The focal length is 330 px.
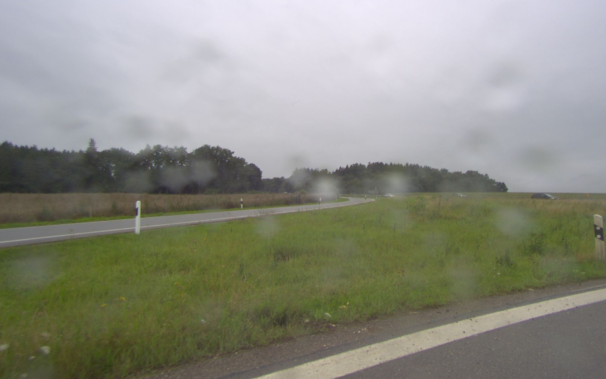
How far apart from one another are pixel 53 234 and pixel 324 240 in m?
7.97

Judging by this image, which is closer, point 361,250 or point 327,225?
point 361,250

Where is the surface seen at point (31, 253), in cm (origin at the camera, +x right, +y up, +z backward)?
(-601, -135, -739)

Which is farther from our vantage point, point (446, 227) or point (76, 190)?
point (76, 190)

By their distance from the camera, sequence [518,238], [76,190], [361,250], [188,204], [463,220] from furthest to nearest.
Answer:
[188,204] > [76,190] > [463,220] > [518,238] > [361,250]

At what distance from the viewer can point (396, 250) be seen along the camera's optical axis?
26.5ft

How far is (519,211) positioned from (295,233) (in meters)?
12.5

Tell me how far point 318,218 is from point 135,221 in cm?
665

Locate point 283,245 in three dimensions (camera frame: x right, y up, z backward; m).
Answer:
(-0.45, -1.26, -7.82)

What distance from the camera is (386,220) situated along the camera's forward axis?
12.2 metres

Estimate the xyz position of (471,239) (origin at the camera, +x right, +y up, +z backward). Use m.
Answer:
(4.65, -1.32, -9.23)

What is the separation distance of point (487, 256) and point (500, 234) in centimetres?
290

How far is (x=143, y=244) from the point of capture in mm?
7822

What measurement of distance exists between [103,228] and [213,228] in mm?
3564

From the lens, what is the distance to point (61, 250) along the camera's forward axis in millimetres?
7771

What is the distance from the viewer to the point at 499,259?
6220 mm

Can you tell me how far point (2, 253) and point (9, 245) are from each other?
23.2 inches

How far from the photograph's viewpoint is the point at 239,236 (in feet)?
31.3

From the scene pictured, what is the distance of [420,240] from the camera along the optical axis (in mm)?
9245

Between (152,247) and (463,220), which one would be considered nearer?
(152,247)

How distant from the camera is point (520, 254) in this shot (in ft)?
26.7

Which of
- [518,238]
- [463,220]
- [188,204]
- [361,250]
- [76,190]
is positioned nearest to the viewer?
[361,250]

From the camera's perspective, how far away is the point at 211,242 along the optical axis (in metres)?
8.91
